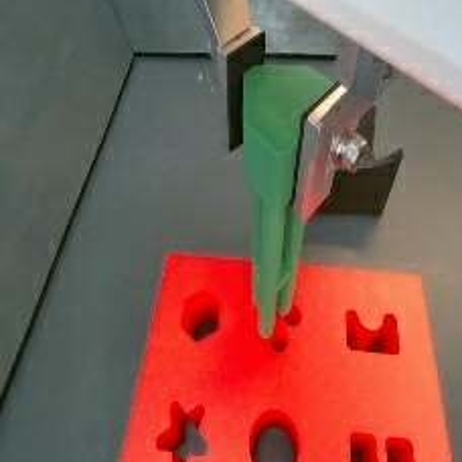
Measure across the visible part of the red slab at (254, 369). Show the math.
Real size: about 22.7 cm
Edges: (142, 369), (434, 369)
Size in the image = 434 - 142 = 292 px
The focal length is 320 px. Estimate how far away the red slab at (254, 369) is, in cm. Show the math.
Depth = focal length * real size / size in the image = 320 * 22.7 / 292 = 24.9 cm
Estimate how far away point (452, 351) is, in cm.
29.5
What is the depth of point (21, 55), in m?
0.37
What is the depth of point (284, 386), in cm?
24.1
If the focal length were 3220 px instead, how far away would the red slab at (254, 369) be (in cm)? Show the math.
Depth = focal length * real size / size in the image = 3220 * 22.7 / 292 = 250.3 cm
